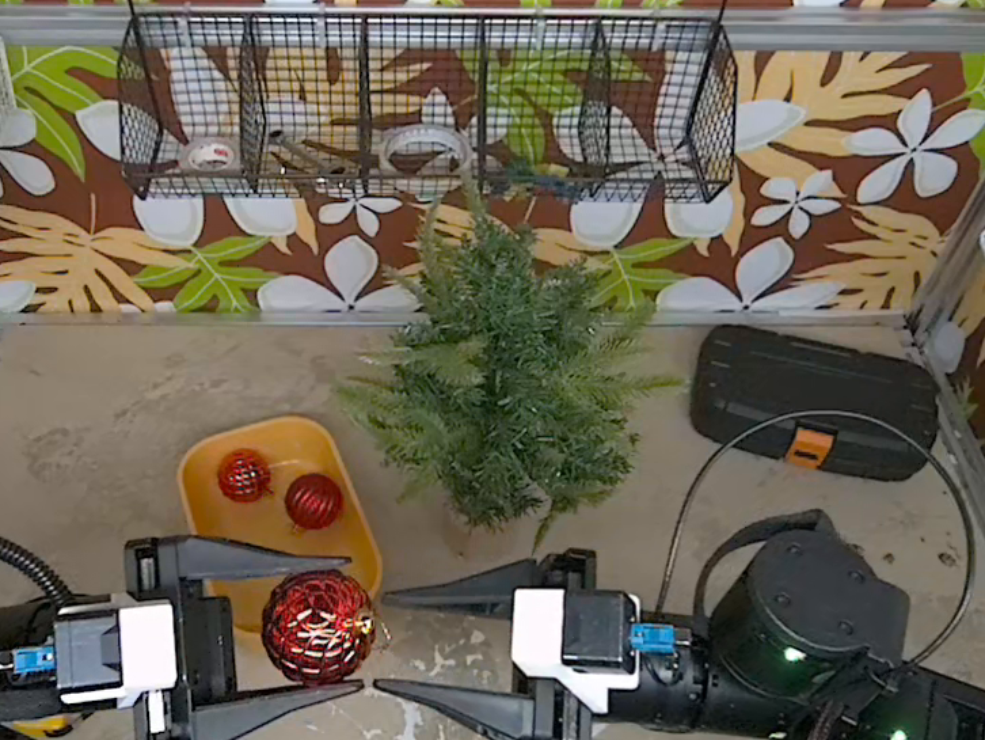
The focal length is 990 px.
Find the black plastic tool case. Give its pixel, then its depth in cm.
(746, 382), 110.1 cm
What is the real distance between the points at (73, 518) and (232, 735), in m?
0.660
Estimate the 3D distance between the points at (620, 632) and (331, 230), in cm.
85.4
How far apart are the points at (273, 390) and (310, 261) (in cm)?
16.7
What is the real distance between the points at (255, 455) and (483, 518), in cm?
31.2
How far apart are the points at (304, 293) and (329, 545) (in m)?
0.351
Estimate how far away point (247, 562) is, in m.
0.468
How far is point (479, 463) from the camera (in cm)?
79.6
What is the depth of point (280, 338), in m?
1.227
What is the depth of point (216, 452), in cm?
104.9
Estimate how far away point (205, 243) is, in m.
1.182
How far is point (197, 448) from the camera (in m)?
1.025
